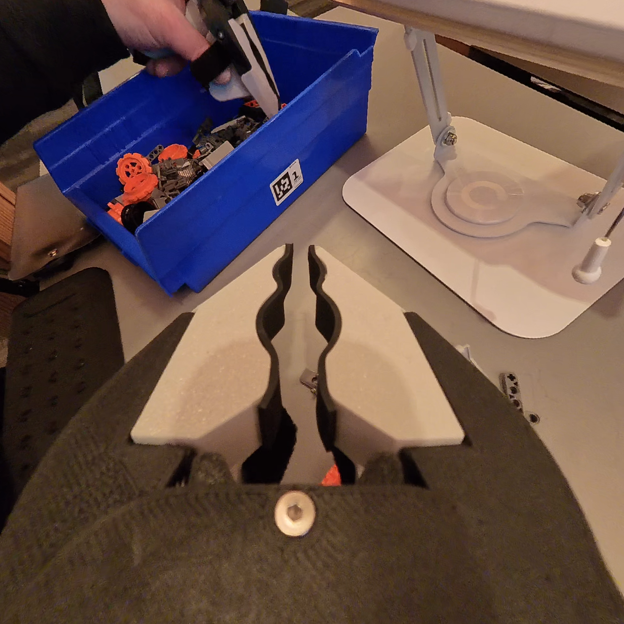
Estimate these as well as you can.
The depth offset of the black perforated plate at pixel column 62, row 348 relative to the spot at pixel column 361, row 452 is 22 centimeters.
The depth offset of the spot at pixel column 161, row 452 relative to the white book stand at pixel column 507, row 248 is -21 centimeters.
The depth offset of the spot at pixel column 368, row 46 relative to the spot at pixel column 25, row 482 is 5 centimeters.
